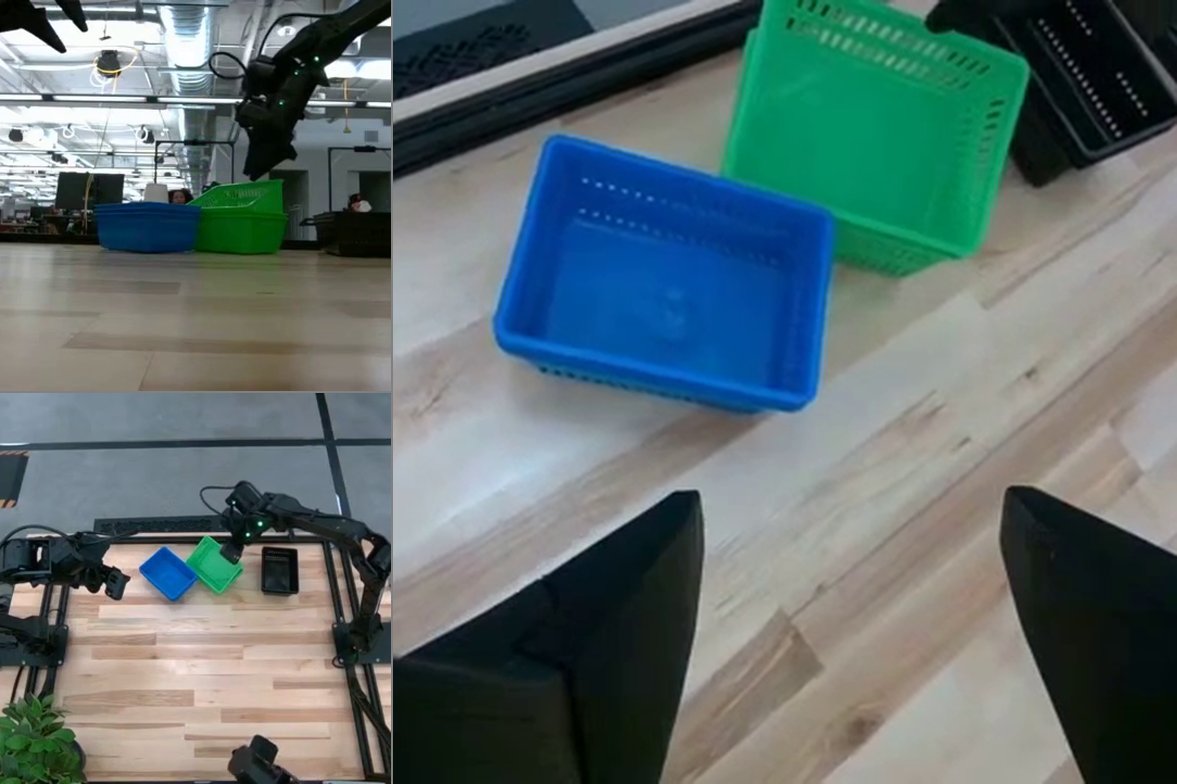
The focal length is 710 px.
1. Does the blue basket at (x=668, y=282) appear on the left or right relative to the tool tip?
For the blue basket at (x=668, y=282), it's left.
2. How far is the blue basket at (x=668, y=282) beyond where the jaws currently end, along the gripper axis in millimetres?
Roughly 315 mm ahead of the tips.
